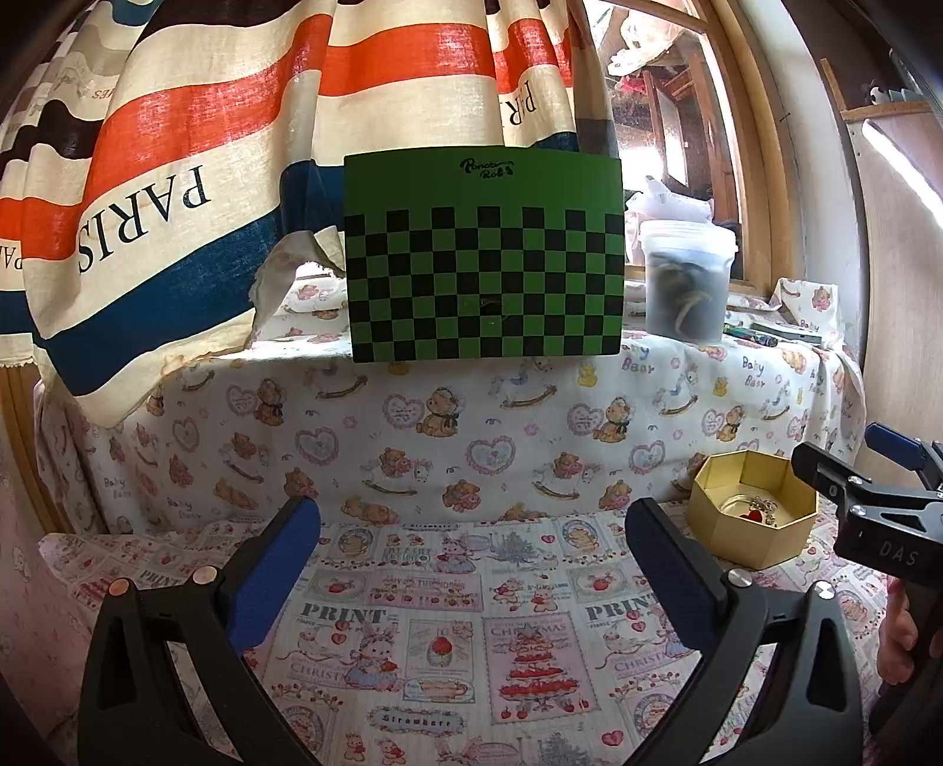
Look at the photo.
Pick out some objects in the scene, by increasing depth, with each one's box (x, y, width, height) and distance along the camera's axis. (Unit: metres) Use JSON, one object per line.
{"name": "green checkered box", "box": [345, 147, 279, 215], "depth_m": 0.198}
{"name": "gold octagonal box", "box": [688, 450, 130, 120], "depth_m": 0.244}
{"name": "white plastic bucket", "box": [639, 220, 98, 122], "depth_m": 0.245}
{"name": "white plastic bag", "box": [625, 178, 88, 87], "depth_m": 0.405}

